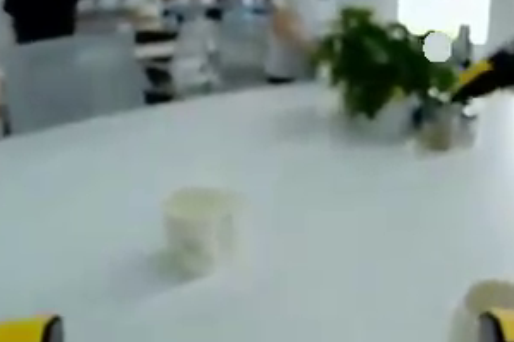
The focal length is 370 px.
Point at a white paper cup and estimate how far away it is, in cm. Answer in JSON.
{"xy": [200, 213], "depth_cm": 38.0}
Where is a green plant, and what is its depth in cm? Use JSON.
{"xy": [375, 62], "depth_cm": 72.7}
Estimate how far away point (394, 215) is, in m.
0.525
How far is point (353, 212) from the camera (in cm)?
54.0
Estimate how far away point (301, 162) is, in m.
0.714
